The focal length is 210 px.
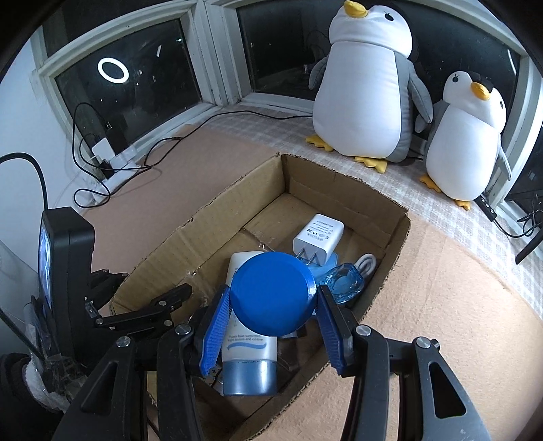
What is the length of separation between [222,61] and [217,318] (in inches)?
24.11

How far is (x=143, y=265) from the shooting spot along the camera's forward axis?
0.170m

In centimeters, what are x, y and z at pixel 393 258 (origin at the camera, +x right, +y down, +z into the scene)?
(9.8, 1.9, 15.0)

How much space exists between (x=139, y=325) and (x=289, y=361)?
13.1 cm

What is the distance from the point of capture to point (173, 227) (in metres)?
0.273

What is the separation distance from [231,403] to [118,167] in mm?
471

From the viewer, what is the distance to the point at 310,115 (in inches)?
16.41

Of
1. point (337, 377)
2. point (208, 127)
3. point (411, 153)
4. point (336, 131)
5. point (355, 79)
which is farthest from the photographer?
point (208, 127)

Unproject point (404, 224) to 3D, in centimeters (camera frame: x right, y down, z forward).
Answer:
(12.1, -1.0, 16.5)

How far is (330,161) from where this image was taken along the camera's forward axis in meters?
0.317

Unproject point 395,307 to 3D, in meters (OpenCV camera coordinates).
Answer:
(0.125, 0.073, 0.178)

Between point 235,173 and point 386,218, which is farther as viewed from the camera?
point 235,173

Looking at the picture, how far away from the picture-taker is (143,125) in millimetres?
427

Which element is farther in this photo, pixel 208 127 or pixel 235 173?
pixel 208 127

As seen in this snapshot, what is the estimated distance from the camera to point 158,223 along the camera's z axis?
0.928 ft

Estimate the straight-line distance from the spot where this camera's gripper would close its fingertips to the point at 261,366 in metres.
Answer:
0.062

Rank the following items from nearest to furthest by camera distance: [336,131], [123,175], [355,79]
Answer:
1. [355,79]
2. [336,131]
3. [123,175]

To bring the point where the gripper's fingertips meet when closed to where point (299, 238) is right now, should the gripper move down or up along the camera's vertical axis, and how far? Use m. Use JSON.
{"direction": "up", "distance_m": 0.034}

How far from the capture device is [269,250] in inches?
8.98

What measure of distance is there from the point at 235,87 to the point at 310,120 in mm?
268

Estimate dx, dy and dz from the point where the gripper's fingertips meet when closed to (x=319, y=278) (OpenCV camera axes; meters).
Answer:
(0.041, 0.001, 0.050)

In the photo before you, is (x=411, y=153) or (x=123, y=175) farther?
(x=123, y=175)

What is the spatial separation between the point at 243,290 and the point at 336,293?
0.288 feet

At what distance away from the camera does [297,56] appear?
361mm

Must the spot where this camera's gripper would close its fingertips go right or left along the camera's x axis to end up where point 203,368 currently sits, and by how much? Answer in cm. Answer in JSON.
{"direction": "left", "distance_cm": 2.6}

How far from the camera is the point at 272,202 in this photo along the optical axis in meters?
0.266

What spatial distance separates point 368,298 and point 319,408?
110 millimetres
